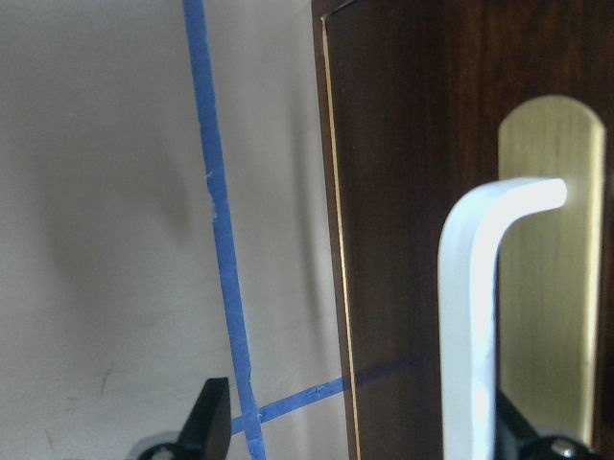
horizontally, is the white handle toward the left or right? right
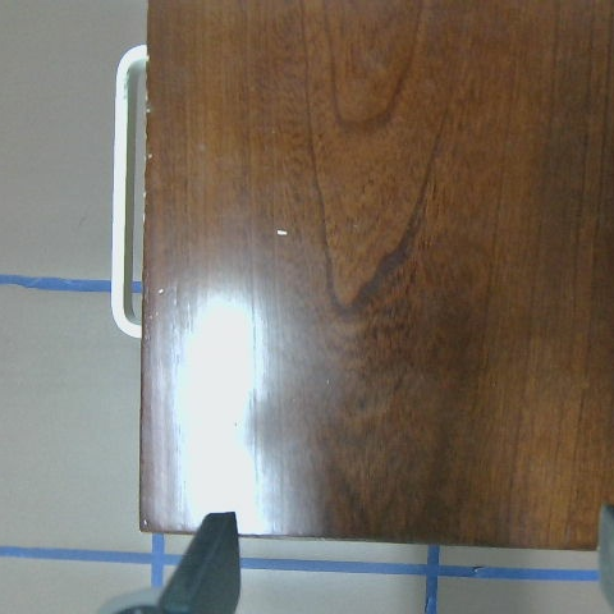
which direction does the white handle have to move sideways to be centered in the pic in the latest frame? right
